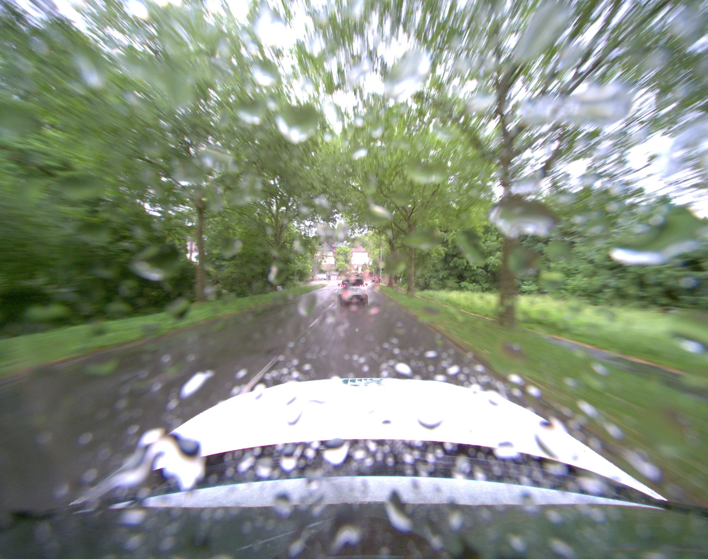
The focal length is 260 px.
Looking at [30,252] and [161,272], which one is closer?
[30,252]

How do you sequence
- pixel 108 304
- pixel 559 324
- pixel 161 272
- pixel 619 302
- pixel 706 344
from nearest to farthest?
1. pixel 706 344
2. pixel 559 324
3. pixel 108 304
4. pixel 161 272
5. pixel 619 302

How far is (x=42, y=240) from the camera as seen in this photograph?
32.7 feet

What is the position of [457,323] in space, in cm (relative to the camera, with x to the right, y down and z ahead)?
(289, 133, 778)

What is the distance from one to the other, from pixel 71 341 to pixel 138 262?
1439 cm

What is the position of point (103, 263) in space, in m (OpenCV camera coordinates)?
(-16.29, -0.90, 16.91)

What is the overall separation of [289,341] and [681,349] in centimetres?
1242

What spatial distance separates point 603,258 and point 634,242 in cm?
406

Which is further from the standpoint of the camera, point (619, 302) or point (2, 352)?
point (619, 302)

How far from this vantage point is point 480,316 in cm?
993

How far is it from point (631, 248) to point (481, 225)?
1199cm

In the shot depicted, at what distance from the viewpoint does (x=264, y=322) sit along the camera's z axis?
925 centimetres

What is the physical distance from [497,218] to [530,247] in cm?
793

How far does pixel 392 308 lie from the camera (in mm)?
12896

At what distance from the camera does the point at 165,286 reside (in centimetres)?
1918

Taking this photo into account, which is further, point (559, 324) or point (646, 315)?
point (646, 315)

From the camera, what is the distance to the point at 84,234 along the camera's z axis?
1506cm

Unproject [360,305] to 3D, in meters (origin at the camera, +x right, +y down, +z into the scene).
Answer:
(0.11, 1.50, 14.83)

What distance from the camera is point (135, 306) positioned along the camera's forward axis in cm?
1902

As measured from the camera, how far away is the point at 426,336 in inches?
273

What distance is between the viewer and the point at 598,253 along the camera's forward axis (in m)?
28.2

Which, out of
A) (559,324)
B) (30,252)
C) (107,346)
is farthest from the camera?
(559,324)

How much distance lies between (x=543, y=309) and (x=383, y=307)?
456 inches
